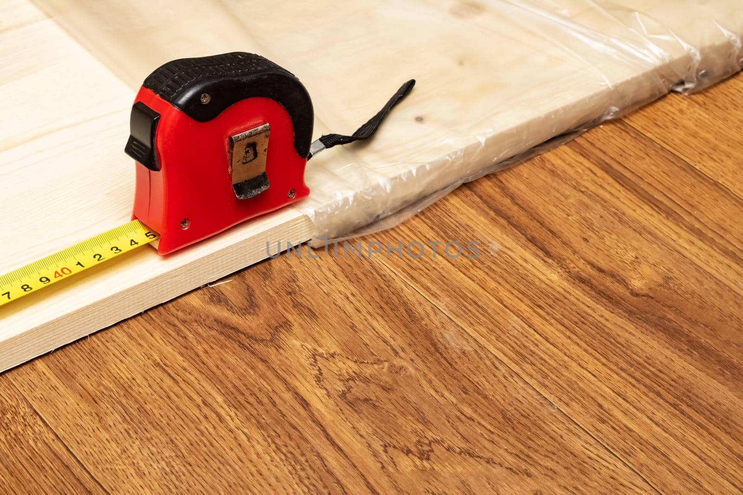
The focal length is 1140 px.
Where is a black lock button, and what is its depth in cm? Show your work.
Location: (143, 136)
Edges: (140, 101), (146, 167)
Span in pixels = sqrt((146 - 140)^2 + (167 - 101)^2) = 66 px
Real span: about 2.8 cm
Distance = focal length * real span / span in pixels = 1140 * 2.8 / 66 = 48.4 cm
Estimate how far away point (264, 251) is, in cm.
55.7
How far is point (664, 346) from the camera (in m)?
0.541
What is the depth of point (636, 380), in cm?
52.6
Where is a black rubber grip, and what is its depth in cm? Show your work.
Location: (233, 89)
Edges: (150, 74), (310, 105)
Span in pixels = sqrt((310 - 150)^2 + (105 - 74)^2) = 163 px
Real span: about 7.1 cm
Distance = focal length * real span / span in pixels = 1140 * 7.1 / 163 = 49.7 cm
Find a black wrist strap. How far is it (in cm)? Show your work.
Location: (366, 127)
Edges: (308, 159), (414, 85)
Span in pixels = sqrt((414 - 308)^2 + (159 - 85)^2) = 129 px
Real span: about 6.8 cm
Distance = focal length * real span / span in pixels = 1140 * 6.8 / 129 = 60.1 cm
